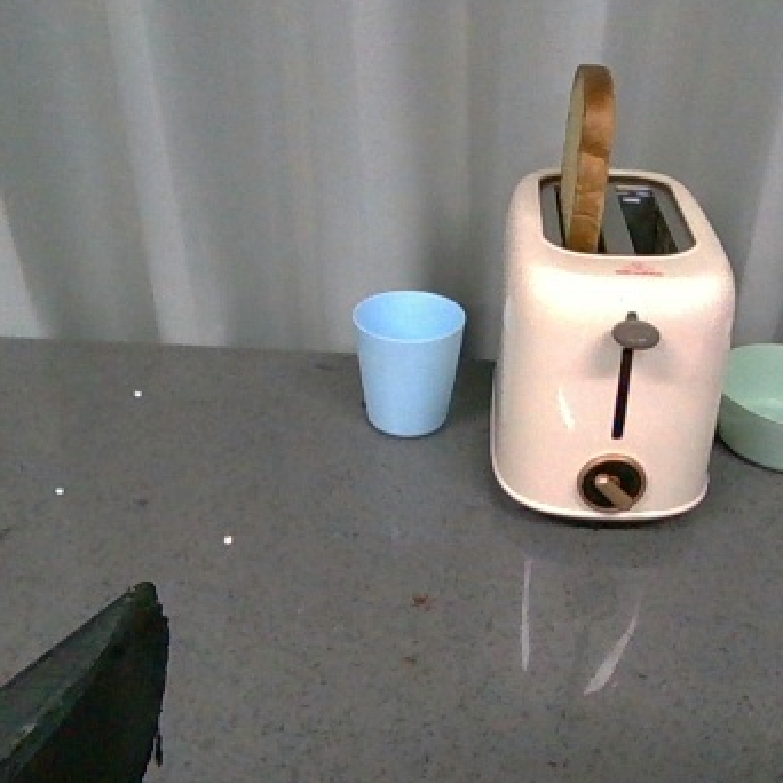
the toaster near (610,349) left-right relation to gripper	right
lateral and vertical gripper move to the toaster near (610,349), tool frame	7.5 cm to the right, 14.2 cm down
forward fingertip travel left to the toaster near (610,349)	37.0 cm
